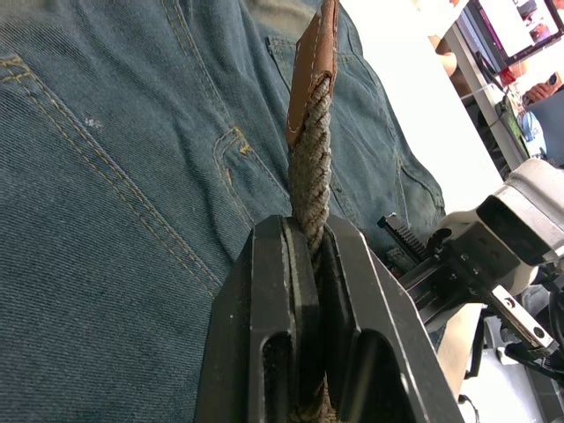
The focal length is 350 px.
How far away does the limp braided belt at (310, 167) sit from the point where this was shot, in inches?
Estimated at 3.2 in.

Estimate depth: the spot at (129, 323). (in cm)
The spot at (129, 323) sits about 15.0 cm away.

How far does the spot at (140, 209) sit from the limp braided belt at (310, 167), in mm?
I get 116 mm.

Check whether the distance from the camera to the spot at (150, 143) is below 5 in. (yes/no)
No

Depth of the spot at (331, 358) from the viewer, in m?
Looks like 0.064 m.

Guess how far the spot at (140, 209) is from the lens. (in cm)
It's about 17.0 cm away.

